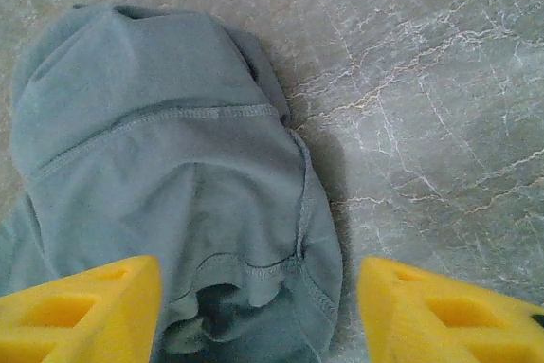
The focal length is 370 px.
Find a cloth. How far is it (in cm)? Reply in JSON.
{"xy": [154, 147], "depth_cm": 17.1}
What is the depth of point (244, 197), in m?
0.186
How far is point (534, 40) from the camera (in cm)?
15.6
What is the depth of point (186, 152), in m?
0.167
